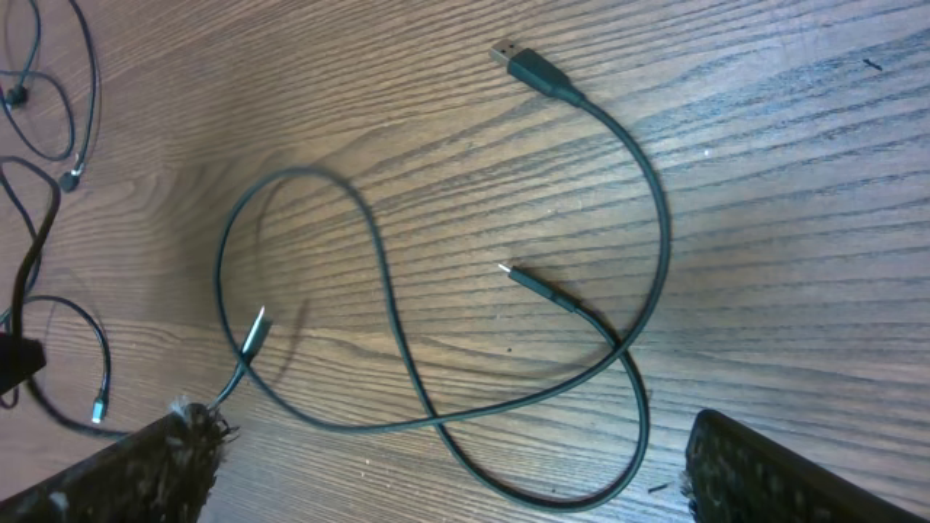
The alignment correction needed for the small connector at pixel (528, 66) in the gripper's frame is 3.0 centimeters to the right and 6.2 centimeters up.
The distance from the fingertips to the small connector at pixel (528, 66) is 17.9 centimeters.
